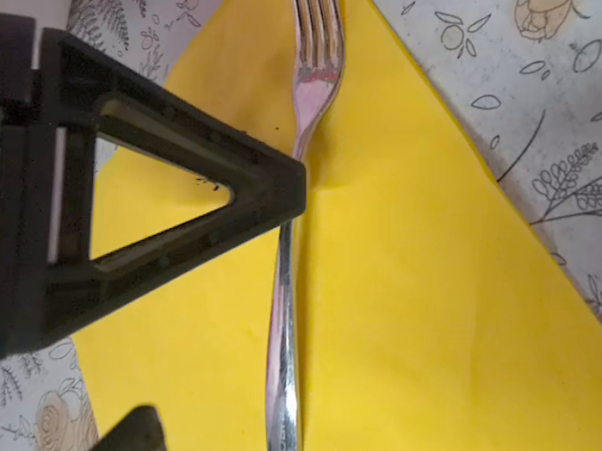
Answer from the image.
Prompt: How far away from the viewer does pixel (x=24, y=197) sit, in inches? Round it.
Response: About 5 in.

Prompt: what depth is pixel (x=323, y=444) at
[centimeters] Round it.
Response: Roughly 19 cm.

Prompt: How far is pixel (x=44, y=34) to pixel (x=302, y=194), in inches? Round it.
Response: Around 3 in, point to point.

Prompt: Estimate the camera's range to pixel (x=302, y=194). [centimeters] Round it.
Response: Around 18 cm.

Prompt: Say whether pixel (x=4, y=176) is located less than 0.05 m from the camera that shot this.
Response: no

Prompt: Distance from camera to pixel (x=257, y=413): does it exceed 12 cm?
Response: yes

